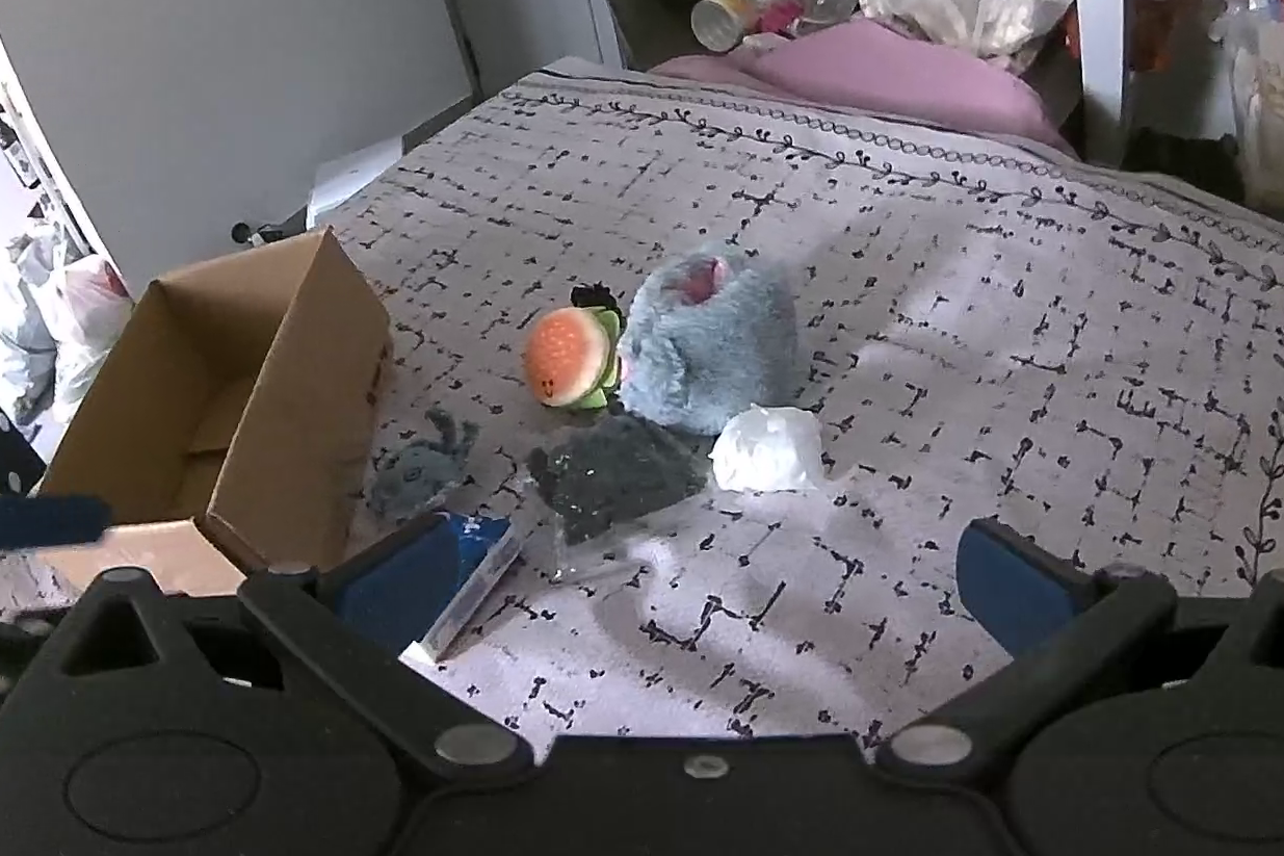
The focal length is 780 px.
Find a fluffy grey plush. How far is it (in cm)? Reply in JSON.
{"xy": [710, 346], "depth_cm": 34.9}
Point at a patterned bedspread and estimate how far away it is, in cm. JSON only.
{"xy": [1126, 369], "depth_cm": 35.6}
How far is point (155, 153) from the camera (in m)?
1.159
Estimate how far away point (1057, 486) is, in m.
0.310
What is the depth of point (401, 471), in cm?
37.0
